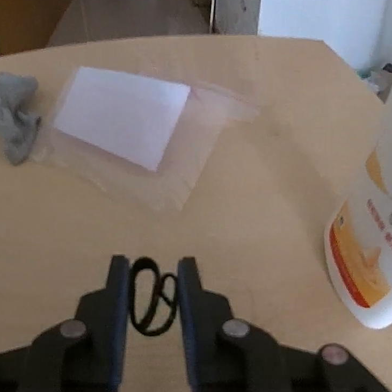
Please report the distance between the lens and the grey sock at pixel (12,115). I need it in cm. Format: JSON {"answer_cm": 22.7}
Is the point at (260,10) more in the foreground than the point at (196,181)? Format: JSON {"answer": false}
Which is nearer to us in this shot, the point at (179,157) or the point at (275,41)? Format: JSON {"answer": "point at (179,157)"}
depth of the point at (5,179)
I need it in cm. Format: JSON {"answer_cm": 21.9}
Say which is more distant from the camera: the point at (143,182) or the point at (188,13). Format: JSON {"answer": "point at (188,13)"}
The point at (179,157) to the grey sock at pixel (12,115), how far (cm)? Format: JSON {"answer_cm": 13.8}
